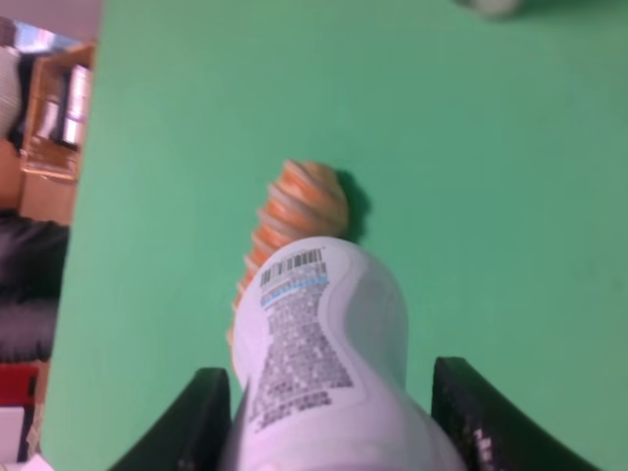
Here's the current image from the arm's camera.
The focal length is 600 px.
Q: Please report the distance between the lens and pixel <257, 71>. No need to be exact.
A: 44 cm
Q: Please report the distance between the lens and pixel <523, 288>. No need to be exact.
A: 27 cm
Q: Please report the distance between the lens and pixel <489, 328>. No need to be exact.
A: 28 cm
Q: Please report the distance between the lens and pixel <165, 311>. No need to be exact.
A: 50 cm
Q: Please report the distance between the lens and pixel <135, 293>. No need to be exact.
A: 54 cm
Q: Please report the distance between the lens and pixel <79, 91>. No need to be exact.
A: 160 cm
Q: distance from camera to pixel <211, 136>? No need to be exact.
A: 47 cm
